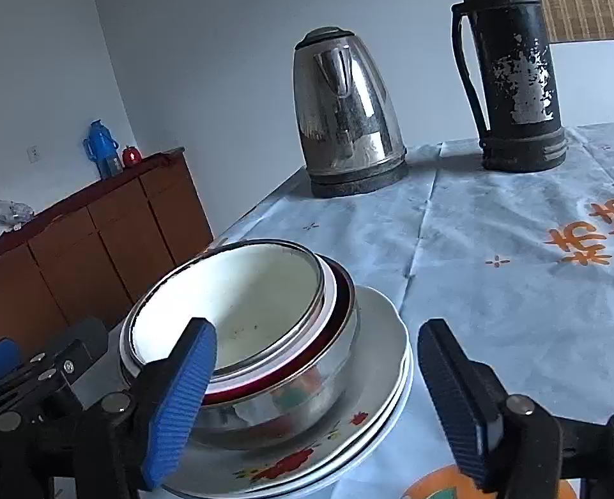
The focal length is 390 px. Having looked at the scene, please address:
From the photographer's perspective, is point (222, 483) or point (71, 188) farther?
point (71, 188)

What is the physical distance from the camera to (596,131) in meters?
0.53

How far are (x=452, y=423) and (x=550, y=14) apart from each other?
1879mm

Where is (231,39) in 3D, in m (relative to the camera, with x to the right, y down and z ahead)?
(-0.416, -1.129, 1.888)

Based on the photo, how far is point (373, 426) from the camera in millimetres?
157

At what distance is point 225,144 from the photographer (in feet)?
7.39

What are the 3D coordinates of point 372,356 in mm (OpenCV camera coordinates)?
(35, 59, 208)

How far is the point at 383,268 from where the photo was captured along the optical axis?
35.6 centimetres

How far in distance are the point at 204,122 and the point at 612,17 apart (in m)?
2.29

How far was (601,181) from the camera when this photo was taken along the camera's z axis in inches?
14.56

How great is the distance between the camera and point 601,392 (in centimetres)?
16.1

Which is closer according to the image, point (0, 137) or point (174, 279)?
point (174, 279)

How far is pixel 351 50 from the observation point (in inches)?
19.90

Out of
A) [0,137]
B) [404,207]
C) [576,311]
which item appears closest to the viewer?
[576,311]

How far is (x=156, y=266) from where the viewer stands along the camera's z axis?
7.209 feet

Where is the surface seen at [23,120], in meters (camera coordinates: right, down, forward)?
(-1.676, -0.721, 1.771)

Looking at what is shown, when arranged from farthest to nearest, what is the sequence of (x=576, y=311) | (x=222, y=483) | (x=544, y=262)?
1. (x=544, y=262)
2. (x=576, y=311)
3. (x=222, y=483)

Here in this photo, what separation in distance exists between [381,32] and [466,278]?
1.65m

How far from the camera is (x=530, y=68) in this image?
15.67 inches

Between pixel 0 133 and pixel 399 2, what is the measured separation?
221.3cm

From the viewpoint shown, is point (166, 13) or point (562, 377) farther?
point (166, 13)

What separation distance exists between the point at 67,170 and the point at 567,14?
9.316 ft
